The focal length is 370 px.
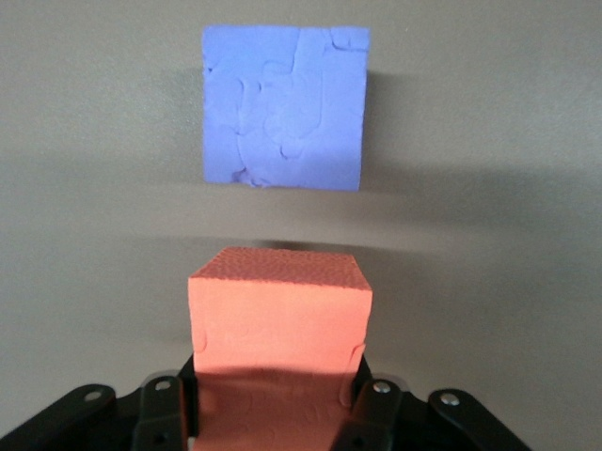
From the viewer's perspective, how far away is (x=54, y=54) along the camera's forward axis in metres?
0.197

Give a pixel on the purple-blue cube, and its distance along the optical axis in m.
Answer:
(283, 106), 0.135 m

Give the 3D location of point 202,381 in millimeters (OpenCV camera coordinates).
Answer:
(-34, 51, 123)

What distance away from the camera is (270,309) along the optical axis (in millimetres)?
116

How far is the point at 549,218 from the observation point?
193mm

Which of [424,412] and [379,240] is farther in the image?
[379,240]

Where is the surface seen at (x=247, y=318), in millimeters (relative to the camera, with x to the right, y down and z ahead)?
(-18, 29, 117)

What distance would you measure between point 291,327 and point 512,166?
0.149 m

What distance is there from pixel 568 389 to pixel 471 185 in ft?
0.445

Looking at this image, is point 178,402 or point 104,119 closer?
point 178,402

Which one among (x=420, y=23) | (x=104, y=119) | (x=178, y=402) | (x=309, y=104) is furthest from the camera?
(x=104, y=119)

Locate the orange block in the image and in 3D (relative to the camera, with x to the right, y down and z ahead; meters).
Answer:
[279,310], at (-0.008, 0.026, 0.116)

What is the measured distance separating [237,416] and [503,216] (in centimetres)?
16.4

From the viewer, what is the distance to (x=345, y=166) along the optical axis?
0.139m

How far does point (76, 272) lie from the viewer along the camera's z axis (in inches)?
8.78

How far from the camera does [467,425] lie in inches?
3.82

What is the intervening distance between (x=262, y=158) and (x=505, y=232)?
14.0cm

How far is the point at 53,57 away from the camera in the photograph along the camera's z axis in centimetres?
19.8

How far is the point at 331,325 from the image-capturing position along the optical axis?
11.8 cm
